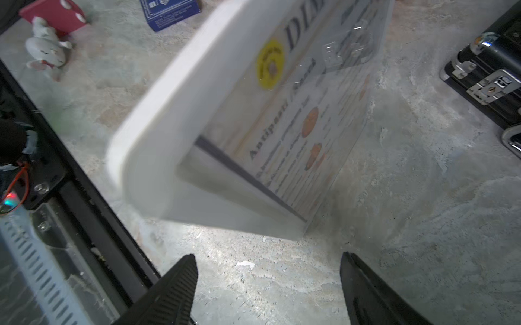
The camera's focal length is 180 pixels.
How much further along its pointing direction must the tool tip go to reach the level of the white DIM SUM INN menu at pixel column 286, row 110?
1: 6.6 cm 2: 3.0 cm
2
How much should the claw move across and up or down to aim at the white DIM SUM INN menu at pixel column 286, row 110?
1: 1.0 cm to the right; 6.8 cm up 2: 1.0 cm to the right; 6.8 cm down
1
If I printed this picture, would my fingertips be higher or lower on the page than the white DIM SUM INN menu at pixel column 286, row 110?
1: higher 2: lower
2
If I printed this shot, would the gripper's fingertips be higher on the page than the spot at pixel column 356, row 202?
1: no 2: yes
1
